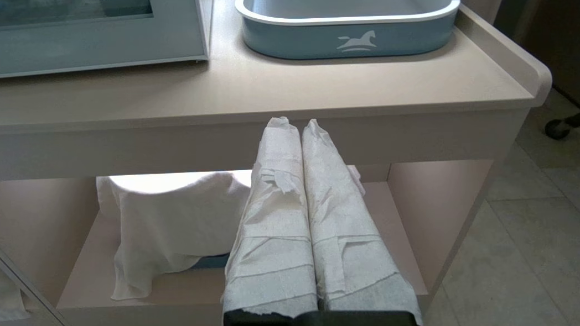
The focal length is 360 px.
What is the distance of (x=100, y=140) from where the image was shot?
44.8 cm

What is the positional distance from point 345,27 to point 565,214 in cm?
147.0

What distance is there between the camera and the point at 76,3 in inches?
17.40

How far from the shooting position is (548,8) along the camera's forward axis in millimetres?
2049

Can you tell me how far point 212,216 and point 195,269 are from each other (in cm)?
17.8

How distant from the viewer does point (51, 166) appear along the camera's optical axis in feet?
1.562

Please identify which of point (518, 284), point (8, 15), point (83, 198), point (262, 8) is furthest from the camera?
point (518, 284)

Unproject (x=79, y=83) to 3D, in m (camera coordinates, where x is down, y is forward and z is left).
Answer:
(-0.114, 0.492, 0.298)

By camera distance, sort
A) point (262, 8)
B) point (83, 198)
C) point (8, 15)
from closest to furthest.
point (8, 15)
point (262, 8)
point (83, 198)

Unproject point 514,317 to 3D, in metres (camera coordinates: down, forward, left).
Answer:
(0.500, 1.200, -0.725)

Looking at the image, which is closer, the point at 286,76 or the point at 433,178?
the point at 286,76

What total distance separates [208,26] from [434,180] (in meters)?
0.516

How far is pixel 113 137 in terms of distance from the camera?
0.445 meters

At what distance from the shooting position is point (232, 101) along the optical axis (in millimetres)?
452

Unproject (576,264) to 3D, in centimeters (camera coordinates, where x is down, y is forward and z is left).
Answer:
(36.5, 134.9, -103.0)

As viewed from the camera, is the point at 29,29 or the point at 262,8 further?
the point at 262,8

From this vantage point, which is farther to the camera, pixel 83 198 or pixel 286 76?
pixel 83 198

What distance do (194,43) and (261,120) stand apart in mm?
161

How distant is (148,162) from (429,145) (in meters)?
0.384

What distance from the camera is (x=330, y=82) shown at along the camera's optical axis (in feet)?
1.584

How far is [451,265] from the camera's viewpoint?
1.306 m

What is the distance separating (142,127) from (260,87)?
0.521 ft

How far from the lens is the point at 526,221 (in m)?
1.457
